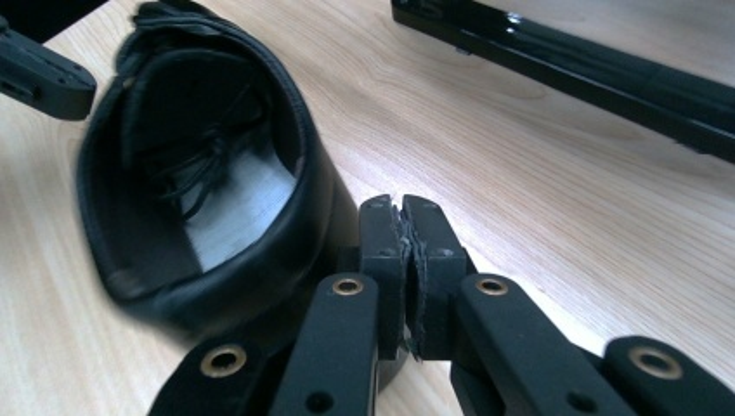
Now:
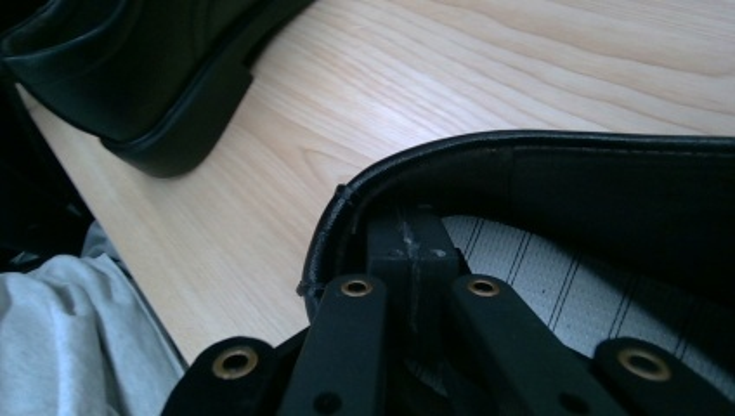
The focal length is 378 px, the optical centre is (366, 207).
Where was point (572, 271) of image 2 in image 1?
out of view
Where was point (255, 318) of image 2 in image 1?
out of view
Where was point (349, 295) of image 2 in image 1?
on the gripper
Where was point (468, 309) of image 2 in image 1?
on the gripper
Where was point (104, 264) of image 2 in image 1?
out of view
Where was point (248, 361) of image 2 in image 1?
on the gripper
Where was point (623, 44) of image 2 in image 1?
out of view
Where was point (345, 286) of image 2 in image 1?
on the gripper
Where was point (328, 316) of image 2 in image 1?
on the gripper
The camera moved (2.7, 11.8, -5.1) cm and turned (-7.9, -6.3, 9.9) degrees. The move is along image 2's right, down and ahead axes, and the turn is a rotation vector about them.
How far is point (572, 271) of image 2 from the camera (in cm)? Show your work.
Match in image 1: out of view, so can't triangulate
Estimated depth ≈ 14.2 cm
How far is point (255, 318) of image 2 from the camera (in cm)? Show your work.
Match in image 1: out of view, so can't triangulate
Estimated depth ≈ 19.1 cm
